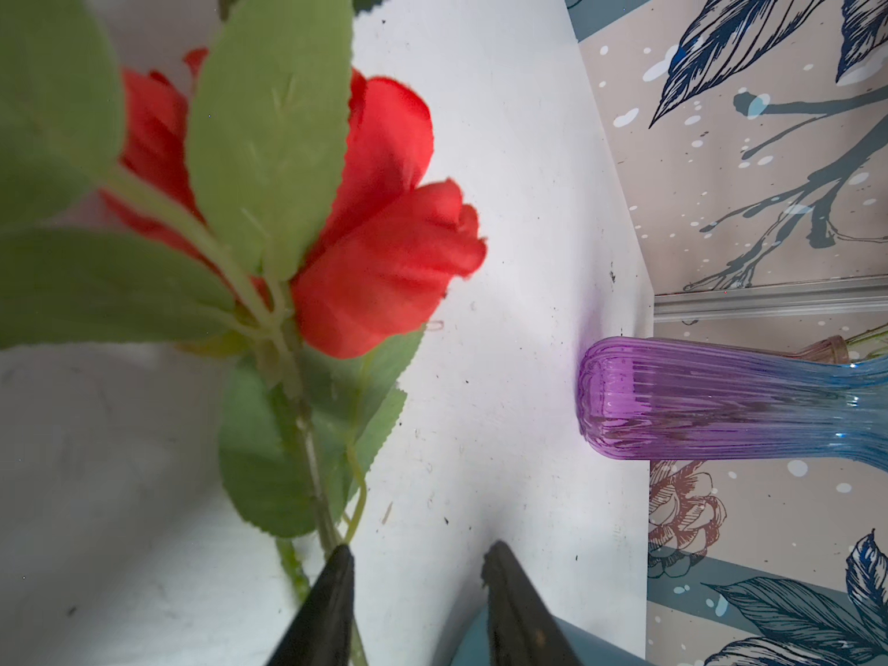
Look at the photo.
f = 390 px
**Question:** What 3D move, in the hand's own frame, puts the fingertips on the red rose @ (400, 239)? Round it.
**Answer:** Head 0 centimetres to the left, 7 centimetres up and 2 centimetres forward.

